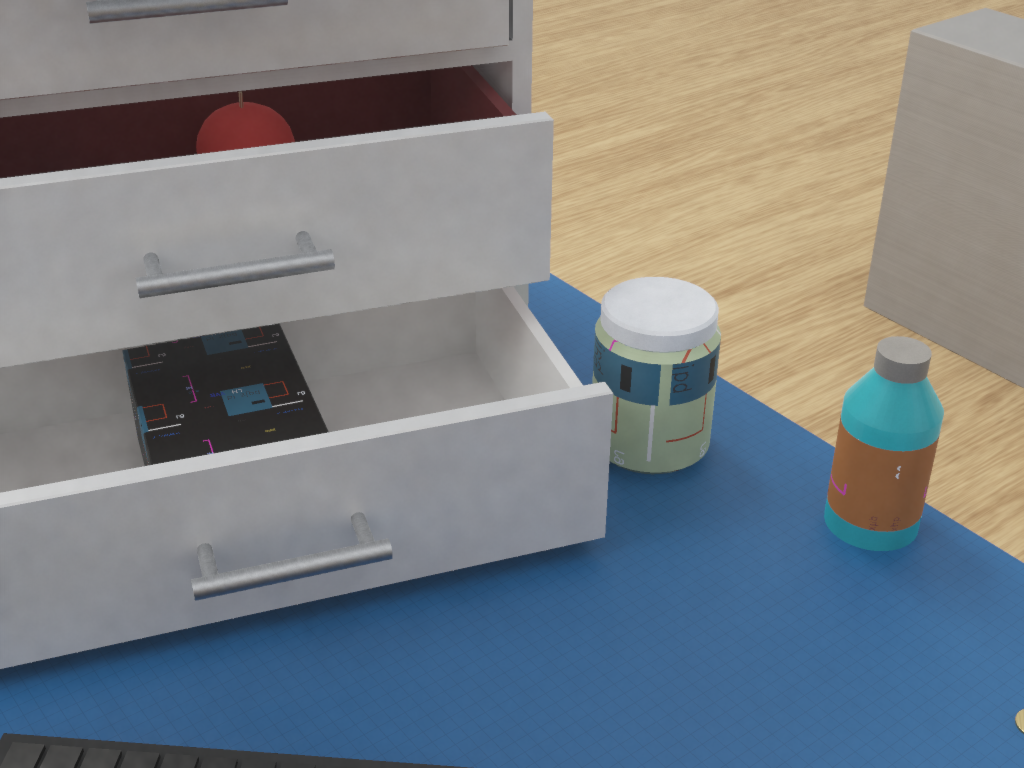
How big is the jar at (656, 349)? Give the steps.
Real span ≈ 12.5 cm
Edge pixels: (651, 473), (660, 277)
Apparent span = √((660 − 651)² + (473 − 277)²) = 196 px
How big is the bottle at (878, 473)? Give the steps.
Real span ≈ 13.1 cm
Edge pixels: (863, 548), (908, 337)
Apparent span = √((908 − 863)² + (548 − 337)²) = 216 px
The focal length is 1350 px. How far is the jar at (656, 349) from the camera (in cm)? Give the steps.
Distance from the camera = focal length × real span / apparent span = 1350 × 12.5 / 196 = 86.1 cm
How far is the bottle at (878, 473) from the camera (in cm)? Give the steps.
Distance from the camera = focal length × real span / apparent span = 1350 × 13.1 / 216 = 81.9 cm
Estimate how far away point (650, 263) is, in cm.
291.3
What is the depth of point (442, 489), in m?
0.733
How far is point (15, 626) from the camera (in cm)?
68.8
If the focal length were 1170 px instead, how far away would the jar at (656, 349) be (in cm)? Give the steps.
Distance from the camera = focal length × real span / apparent span = 1170 × 12.5 / 196 = 74.6 cm
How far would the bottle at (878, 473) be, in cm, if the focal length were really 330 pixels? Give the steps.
Distance from the camera = focal length × real span / apparent span = 330 × 13.1 / 216 = 20.0 cm
